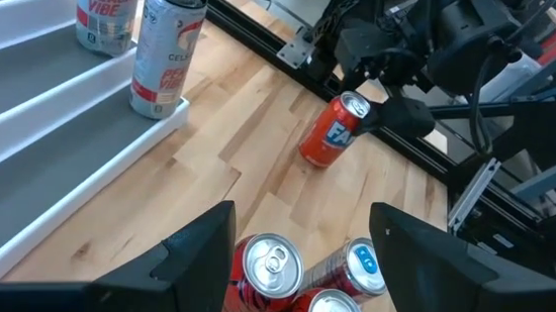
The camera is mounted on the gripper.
**Nudging the red can seen at x=328, y=139 sideways with fingers on its right side in the camera's view: away from the gripper or toward the gripper?**
toward the gripper

**If the gripper were directly over the red can seen at x=328, y=139 but should be over the grey-and-red slim can seen at x=175, y=8, which way should it shift to correct the error, right or left?**
left

